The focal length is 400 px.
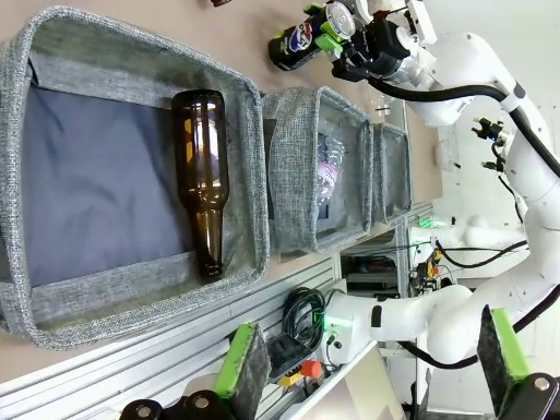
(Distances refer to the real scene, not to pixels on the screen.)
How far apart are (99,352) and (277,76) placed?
490 mm

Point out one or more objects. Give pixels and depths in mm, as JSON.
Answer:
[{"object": "Bottle basket", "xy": [16, 51], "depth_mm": 189}]

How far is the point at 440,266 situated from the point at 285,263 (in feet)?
6.911

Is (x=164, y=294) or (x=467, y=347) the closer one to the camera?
(x=164, y=294)

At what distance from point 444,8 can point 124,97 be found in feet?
10.769

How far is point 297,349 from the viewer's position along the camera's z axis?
0.704m

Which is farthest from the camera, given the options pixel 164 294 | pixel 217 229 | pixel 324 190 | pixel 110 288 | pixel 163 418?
pixel 324 190

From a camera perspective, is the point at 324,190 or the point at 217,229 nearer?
the point at 217,229

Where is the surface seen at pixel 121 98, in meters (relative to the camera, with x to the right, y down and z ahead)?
(-0.152, -0.106, 0.348)

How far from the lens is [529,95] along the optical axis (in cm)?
278.7

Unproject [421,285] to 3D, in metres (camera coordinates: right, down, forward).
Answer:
(0.795, 0.422, 2.097)

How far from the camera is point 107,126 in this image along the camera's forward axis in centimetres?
33.6

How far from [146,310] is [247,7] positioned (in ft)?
1.504

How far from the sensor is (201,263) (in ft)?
1.406

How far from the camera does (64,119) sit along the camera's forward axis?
0.295m

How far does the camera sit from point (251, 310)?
30.29 inches

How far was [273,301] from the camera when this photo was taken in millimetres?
838

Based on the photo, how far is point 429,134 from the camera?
2.355 metres
